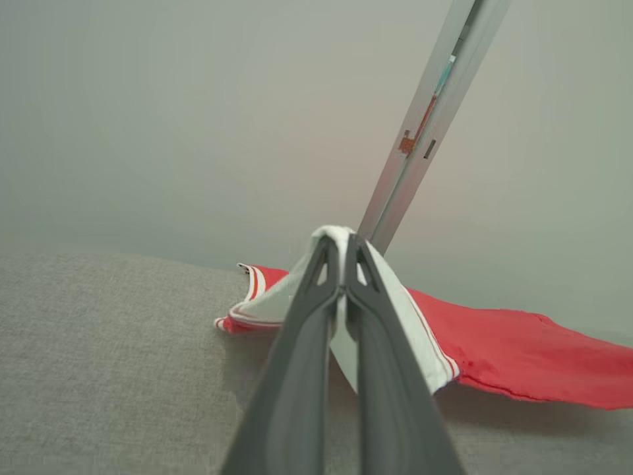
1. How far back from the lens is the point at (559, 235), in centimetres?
About 65.6 cm
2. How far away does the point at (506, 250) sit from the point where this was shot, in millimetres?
About 664 mm
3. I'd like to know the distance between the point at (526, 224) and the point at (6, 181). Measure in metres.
About 0.945 m
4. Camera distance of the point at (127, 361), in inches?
About 8.1 in
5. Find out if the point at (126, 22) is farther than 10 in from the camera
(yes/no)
Yes
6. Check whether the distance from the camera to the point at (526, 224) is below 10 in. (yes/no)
No
